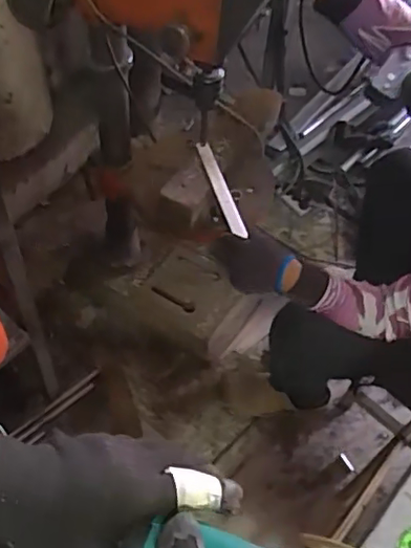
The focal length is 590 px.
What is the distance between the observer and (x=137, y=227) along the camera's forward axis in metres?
1.769

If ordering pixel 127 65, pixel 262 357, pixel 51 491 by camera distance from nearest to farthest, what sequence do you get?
pixel 51 491 → pixel 127 65 → pixel 262 357

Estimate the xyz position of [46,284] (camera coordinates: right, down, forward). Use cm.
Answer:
(-50.9, 3.3, 179.6)

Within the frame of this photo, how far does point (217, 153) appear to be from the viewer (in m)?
1.327

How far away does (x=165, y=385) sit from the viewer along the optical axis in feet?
5.429

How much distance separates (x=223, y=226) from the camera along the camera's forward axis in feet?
4.095

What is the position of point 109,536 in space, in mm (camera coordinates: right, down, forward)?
(-69, 185, 402)

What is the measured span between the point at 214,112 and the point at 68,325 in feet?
2.627

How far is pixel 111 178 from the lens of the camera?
1.402 meters

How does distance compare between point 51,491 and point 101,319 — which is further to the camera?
point 101,319

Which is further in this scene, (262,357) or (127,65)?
(262,357)

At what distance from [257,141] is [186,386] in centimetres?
68.2

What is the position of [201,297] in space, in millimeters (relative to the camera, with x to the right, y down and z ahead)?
(-22, 66, 1683)

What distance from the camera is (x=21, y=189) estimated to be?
6.591 feet

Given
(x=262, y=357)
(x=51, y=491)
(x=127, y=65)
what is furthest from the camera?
(x=262, y=357)

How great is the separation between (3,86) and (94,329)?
81.8 centimetres

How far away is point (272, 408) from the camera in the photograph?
5.149 ft

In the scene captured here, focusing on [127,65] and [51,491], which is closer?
[51,491]

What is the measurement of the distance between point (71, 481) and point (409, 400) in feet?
3.220

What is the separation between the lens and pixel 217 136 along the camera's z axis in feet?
4.477

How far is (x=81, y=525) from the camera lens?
0.398 meters

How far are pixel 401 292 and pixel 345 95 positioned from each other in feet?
3.546

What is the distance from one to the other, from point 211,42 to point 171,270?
0.770 meters
